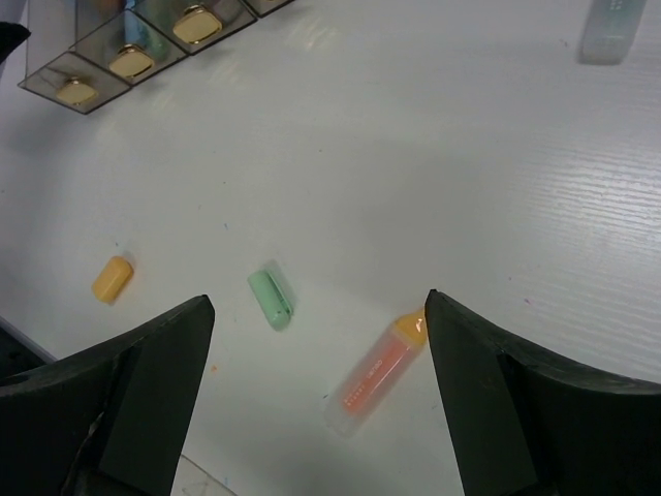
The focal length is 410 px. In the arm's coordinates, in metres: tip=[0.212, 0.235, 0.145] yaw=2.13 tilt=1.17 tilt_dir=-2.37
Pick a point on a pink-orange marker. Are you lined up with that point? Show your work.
Pink-orange marker: at (384, 364)
Going straight down, the gripper lands at: (407, 322)
Error right in the picture ~ -0.015 m
Error up in the picture ~ -0.025 m
Picture right, in the arm's axes = (cos(yaw), sin(yaw)) = (cos(2.13), sin(2.13)) = (-0.531, 0.848)
Picture up, in the arm's axes = (-sin(yaw), cos(yaw)) = (-0.848, -0.531)
Move = error right * picture right + error up * picture up = -0.015 * (-0.531, 0.848) + (-0.025) * (-0.848, -0.531) = (0.029, 0.001) m
Target = tip + move = (0.212, 0.235) + (0.029, 0.001) = (0.241, 0.236) m
Distance to move = sqrt(0.029**2 + 0.001**2) = 0.029 m
Lined up (within 0.02 m)? 0.029 >= 0.02, so no
